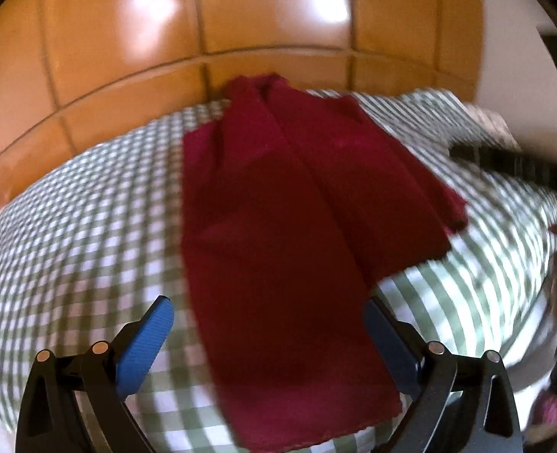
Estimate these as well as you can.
How far are the point at (177, 399) and the point at (156, 104) from each other? In inches, please.
=> ~22.1 inches
Along the viewing direction, how far away is the green-and-white checked bed cover at (79, 239)? In inches, please.
=> Roughly 7.8 inches from the viewpoint.
Depth reading at the point at (411, 147)? In inches, please.
=> It's roughly 12.6 inches from the lens.
